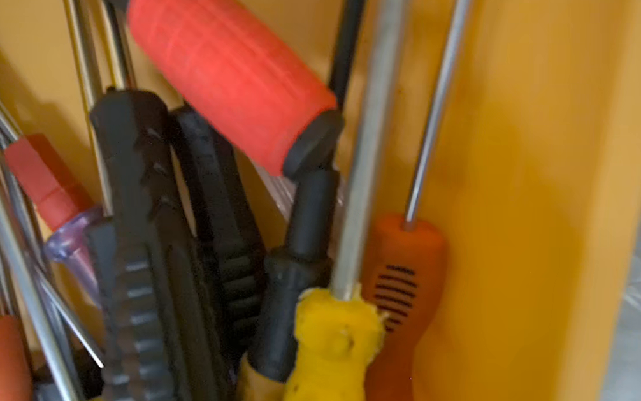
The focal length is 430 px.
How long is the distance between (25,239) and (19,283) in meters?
0.012

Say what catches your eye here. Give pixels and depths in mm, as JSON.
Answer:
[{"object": "red-handled screwdriver", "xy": [227, 59], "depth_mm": 80}]

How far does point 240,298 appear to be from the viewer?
9.8 centimetres

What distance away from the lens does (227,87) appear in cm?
7.9

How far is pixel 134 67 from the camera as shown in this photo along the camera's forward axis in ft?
0.358

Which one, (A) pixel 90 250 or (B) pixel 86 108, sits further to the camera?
(B) pixel 86 108

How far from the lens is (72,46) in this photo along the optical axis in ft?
0.364

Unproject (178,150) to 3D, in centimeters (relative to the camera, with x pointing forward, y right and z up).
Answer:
(9.8, -3.3, 1.1)

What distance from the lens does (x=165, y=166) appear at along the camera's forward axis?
9.0 cm

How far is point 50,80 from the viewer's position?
0.117m

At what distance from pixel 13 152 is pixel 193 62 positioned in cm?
6.3

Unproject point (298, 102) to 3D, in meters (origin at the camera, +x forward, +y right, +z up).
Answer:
(0.078, -0.004, 0.016)

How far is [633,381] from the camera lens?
12.0 centimetres

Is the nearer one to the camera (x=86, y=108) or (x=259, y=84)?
(x=259, y=84)

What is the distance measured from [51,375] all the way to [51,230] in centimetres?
3.9

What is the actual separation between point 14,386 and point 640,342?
0.167 meters

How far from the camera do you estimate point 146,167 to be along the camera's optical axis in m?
0.087
